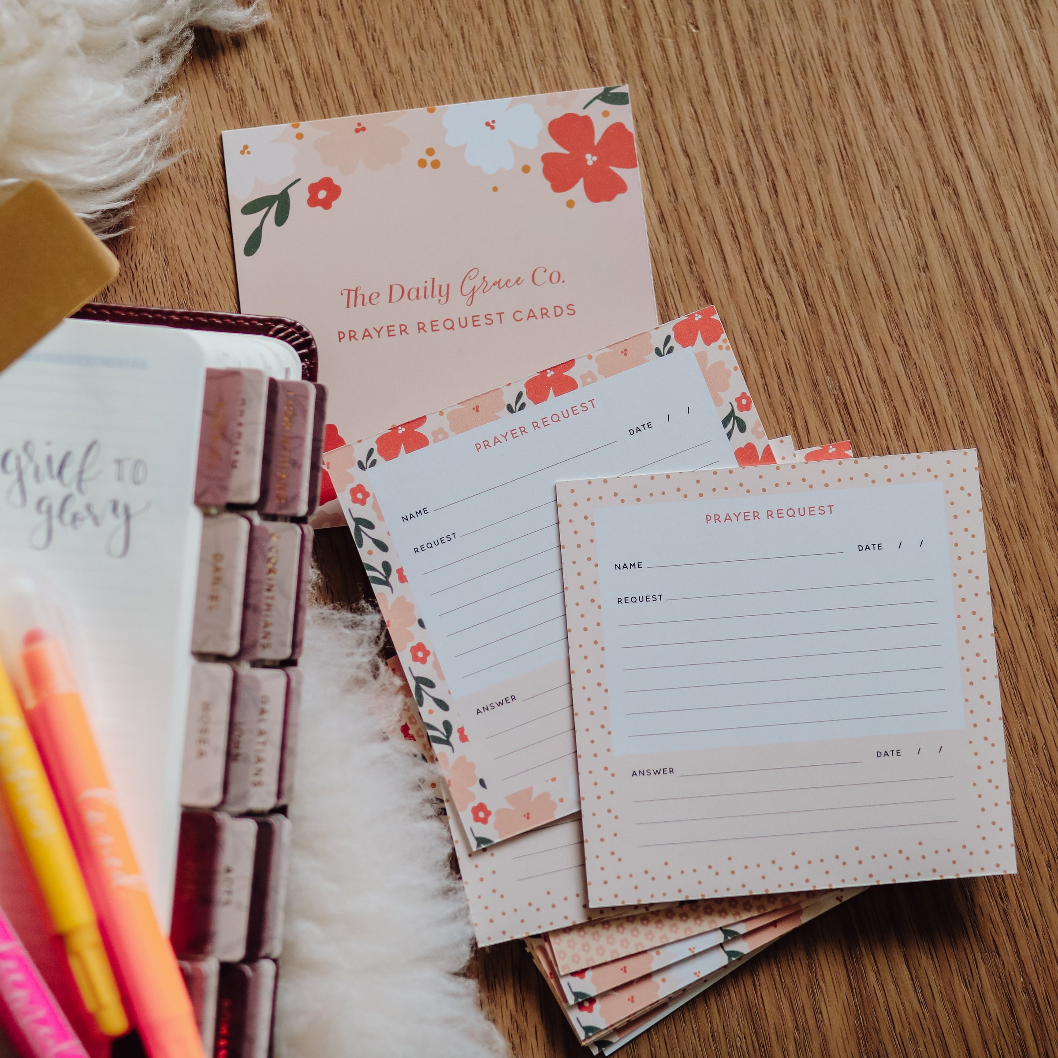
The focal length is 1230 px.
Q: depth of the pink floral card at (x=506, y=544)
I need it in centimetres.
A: 30.8 centimetres
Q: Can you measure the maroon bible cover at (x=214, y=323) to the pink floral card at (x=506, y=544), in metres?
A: 0.089 metres
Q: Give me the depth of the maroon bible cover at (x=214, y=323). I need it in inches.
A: 10.5 inches
